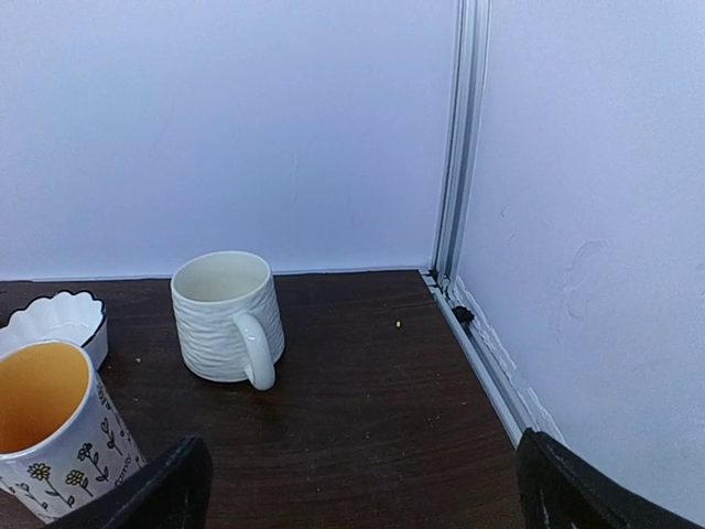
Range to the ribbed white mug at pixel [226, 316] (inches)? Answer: Around 11.0in
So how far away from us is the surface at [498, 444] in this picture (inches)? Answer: Around 10.2in
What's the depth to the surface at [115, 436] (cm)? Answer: Around 15.5cm
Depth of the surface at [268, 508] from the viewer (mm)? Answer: Around 207mm
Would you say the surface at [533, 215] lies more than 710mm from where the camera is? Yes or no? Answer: No
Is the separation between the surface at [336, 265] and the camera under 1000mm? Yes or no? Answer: Yes
